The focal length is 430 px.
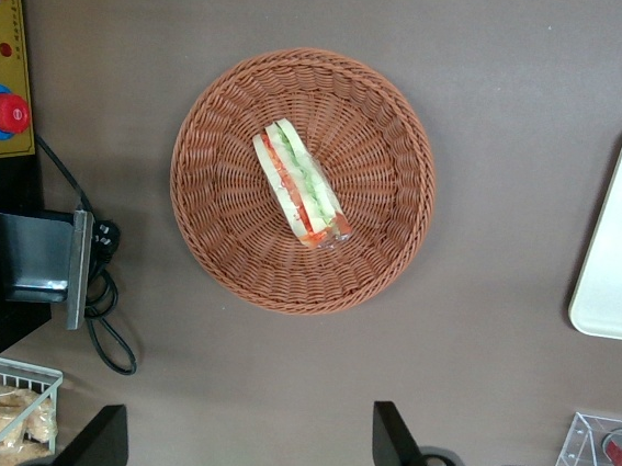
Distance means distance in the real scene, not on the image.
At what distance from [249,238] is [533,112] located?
36.0cm

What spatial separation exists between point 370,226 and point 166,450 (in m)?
0.476

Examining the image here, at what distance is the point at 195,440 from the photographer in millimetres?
639

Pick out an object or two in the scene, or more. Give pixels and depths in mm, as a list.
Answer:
- sandwich (303,185): 421 mm
- basket (400,213): 492 mm

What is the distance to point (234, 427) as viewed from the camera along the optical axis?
24.66 inches

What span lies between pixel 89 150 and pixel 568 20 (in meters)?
0.569

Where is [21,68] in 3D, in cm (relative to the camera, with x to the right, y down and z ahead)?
(-33.1, -18.8, 49.0)

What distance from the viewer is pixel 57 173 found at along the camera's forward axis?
54.5cm

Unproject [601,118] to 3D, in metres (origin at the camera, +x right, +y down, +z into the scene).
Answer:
(0.324, -0.127, 0.475)

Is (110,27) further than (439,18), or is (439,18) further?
(110,27)

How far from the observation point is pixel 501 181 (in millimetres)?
502

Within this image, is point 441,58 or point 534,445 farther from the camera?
point 534,445

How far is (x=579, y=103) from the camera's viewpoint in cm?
47.3

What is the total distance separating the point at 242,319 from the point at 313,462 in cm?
25.4

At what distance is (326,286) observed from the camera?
517 mm

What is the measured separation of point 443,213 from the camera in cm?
51.7

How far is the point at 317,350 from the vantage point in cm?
58.1

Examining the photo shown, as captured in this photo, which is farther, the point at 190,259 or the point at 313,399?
the point at 313,399
